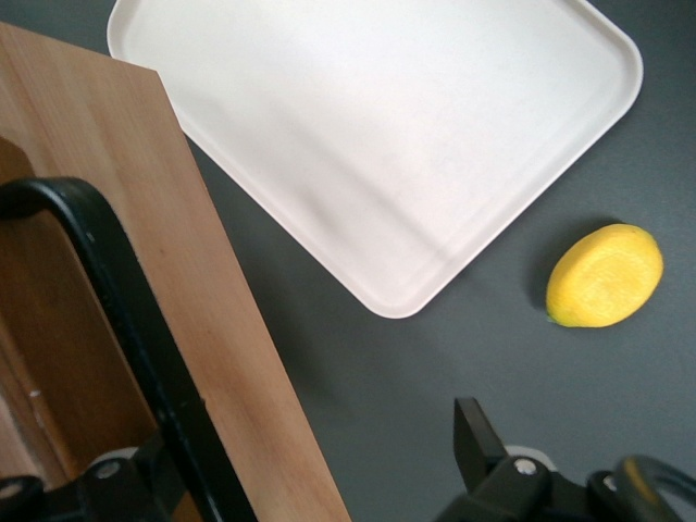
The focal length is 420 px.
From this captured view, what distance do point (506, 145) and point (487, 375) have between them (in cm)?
19.5

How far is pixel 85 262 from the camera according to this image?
103 mm

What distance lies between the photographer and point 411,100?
32.8 centimetres

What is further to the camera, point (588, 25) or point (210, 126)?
point (210, 126)

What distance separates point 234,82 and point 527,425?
397 millimetres

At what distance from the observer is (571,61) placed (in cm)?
29.2

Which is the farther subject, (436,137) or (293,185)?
(293,185)

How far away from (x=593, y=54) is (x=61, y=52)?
1.029ft

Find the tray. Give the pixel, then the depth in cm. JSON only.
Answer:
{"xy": [381, 121], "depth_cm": 33.8}

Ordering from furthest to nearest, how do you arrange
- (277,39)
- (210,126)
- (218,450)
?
(210,126) → (277,39) → (218,450)

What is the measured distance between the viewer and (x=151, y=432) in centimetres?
14.0

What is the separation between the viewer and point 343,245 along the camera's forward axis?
0.372 metres

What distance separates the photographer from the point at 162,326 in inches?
4.47

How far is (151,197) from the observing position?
0.174 metres

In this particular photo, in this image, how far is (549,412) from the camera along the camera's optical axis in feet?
1.175

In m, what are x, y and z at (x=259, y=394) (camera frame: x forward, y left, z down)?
(0.189, 0.042, 0.060)

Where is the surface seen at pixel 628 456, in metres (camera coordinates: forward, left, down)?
(0.347, -0.230, 0.163)

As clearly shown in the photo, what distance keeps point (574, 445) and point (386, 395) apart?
0.549 ft
